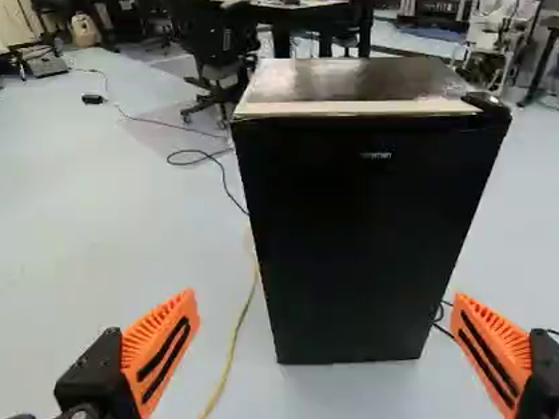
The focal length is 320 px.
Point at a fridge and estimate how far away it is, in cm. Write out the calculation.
Location: (359, 232)
Edges: (248, 213), (480, 203)
Size in pixels = sqrt((480 - 248)**2 + (213 - 203)**2) = 232 px
Physical size ~ 45.6 cm
Depth = focal length * physical size / size in pixels = 320 * 45.6 / 232 = 62.9 cm
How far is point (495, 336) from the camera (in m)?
0.14
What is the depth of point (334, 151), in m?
0.55
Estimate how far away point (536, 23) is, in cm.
266.0
